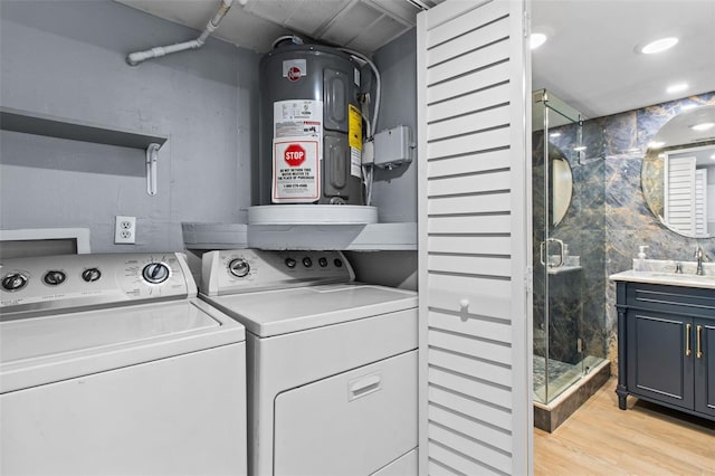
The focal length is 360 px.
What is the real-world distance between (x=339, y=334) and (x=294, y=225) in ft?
1.75

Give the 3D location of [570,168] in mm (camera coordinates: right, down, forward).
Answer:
(1596, -524, 2662)

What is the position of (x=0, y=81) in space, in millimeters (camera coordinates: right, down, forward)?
(-1278, -562, 1271)

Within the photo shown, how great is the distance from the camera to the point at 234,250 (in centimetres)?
154

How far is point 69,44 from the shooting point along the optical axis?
1389 mm

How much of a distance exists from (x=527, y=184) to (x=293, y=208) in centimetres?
86

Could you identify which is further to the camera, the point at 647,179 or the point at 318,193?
the point at 647,179

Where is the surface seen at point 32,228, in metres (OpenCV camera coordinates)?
(-1.20, -0.04, 1.31)

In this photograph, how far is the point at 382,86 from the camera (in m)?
1.80

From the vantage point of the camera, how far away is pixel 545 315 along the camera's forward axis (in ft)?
7.66

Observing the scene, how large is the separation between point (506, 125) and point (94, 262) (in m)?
1.49

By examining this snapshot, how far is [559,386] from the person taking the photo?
246 centimetres

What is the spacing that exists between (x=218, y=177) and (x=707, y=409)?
125 inches

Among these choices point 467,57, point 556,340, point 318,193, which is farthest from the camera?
point 556,340

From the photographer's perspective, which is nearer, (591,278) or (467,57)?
(467,57)

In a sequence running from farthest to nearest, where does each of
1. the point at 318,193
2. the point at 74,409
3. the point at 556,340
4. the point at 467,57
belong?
the point at 556,340 → the point at 318,193 → the point at 467,57 → the point at 74,409

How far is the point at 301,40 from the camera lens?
165 cm

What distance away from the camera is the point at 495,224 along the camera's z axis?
1200 millimetres

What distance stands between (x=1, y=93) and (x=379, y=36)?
153cm

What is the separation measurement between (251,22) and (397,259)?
128 cm

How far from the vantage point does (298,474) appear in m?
1.06

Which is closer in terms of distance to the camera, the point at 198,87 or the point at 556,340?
the point at 198,87

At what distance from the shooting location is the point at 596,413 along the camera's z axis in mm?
2428
